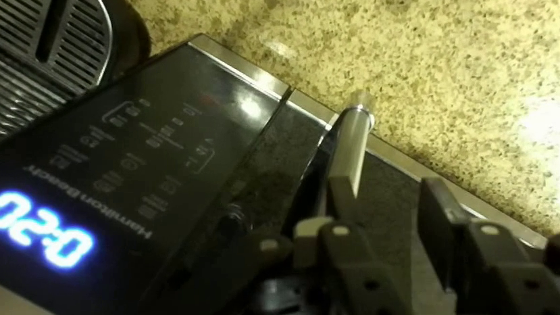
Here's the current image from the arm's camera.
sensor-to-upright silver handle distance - 25.1 centimeters.
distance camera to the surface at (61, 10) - 33.2 centimeters.
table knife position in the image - Not in view.
